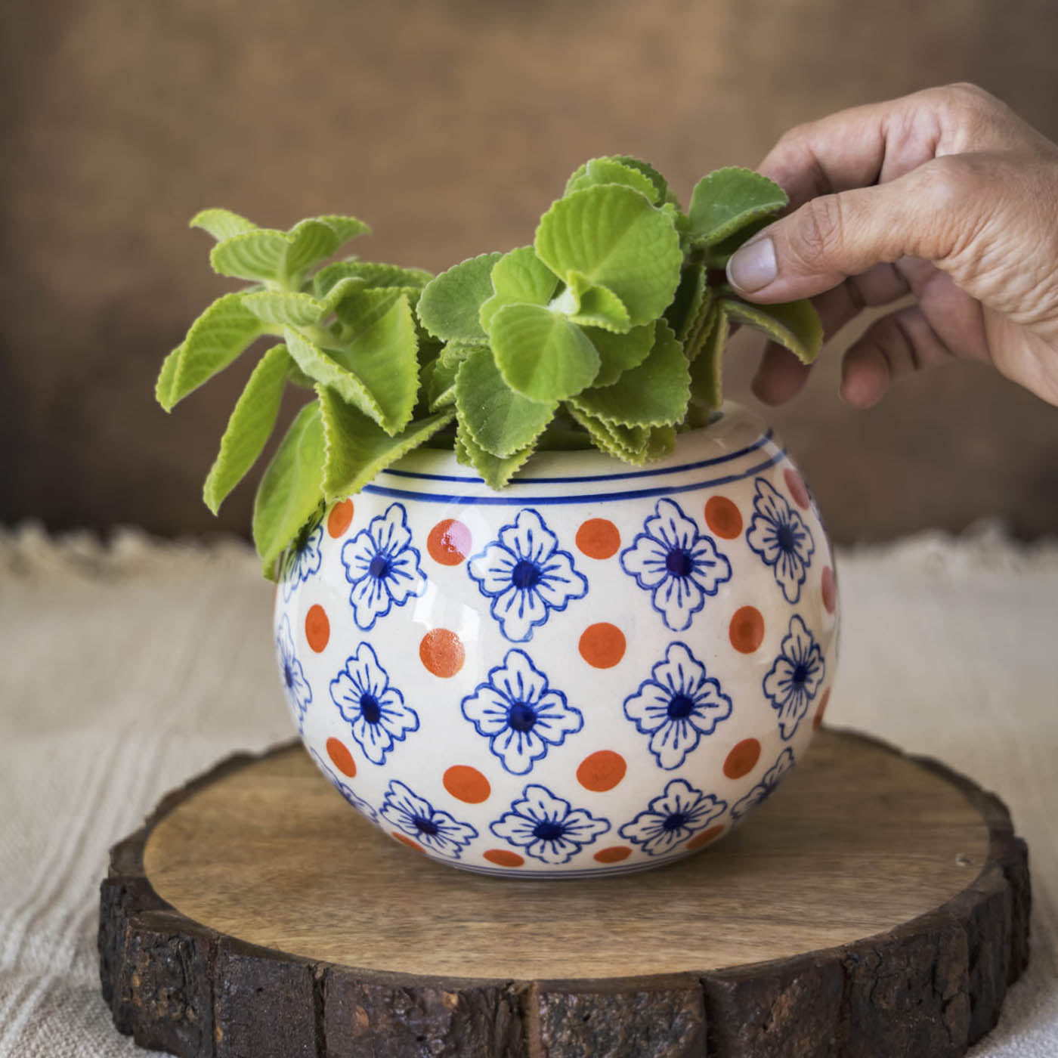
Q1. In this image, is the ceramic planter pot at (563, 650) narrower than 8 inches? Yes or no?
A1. yes

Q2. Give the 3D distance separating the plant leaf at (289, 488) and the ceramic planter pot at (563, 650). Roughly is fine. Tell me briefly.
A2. Best guess: 4 inches.

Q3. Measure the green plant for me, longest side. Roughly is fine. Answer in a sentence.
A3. It's about 6 inches long.

